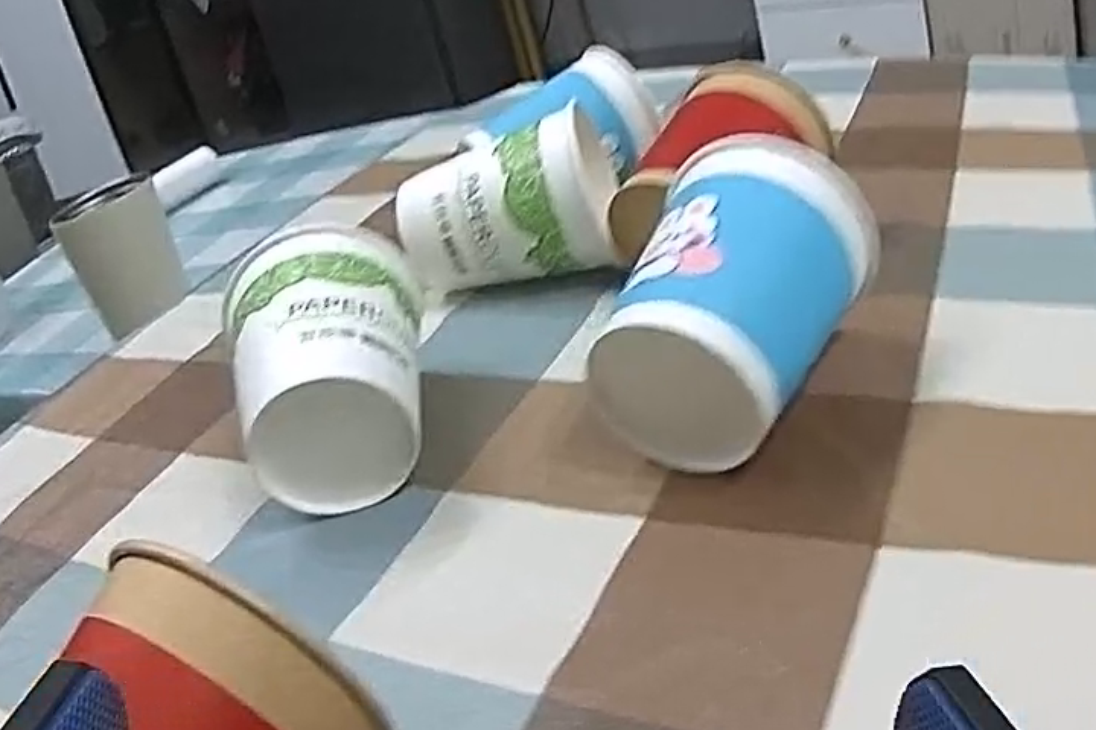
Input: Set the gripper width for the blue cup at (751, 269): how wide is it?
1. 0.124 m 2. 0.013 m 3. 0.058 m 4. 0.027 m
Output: 3. 0.058 m
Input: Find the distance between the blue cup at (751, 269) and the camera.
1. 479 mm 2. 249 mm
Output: 2. 249 mm
